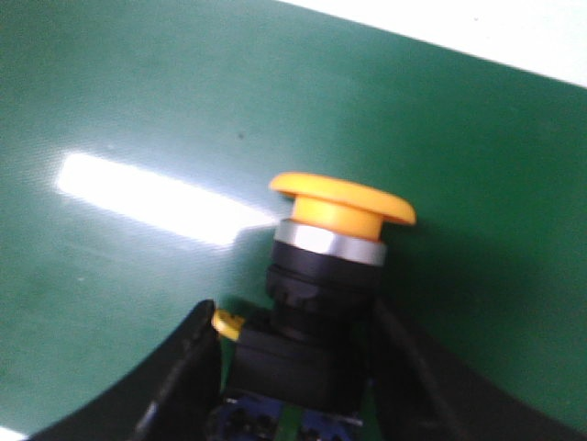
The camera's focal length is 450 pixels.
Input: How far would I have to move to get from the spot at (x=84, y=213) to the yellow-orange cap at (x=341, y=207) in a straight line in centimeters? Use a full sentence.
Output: In the real scene, the spot at (x=84, y=213) and the yellow-orange cap at (x=341, y=207) are separated by 8.4 cm, point to point.
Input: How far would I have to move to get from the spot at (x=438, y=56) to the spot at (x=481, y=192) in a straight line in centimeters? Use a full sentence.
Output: In the real scene, the spot at (x=438, y=56) and the spot at (x=481, y=192) are separated by 4.6 cm, point to point.
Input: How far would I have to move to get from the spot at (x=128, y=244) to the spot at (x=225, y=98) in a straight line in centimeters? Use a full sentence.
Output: In the real scene, the spot at (x=128, y=244) and the spot at (x=225, y=98) are separated by 5.6 cm, point to point.
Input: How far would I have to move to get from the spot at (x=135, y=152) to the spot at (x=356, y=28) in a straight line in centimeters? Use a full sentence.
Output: In the real scene, the spot at (x=135, y=152) and the spot at (x=356, y=28) are separated by 8.2 cm, point to point.
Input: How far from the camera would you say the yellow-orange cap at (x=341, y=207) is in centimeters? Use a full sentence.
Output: The range from the camera to the yellow-orange cap at (x=341, y=207) is 11.1 cm.
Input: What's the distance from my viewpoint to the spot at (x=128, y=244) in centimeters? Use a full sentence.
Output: The picture puts the spot at (x=128, y=244) at a depth of 14.3 cm.
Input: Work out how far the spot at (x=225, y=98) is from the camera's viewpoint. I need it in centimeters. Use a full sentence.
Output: In camera coordinates, the spot at (x=225, y=98) has a depth of 14.6 cm.
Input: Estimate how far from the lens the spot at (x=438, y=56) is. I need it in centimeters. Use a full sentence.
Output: From where the picture was taken, the spot at (x=438, y=56) is about 14.6 cm away.
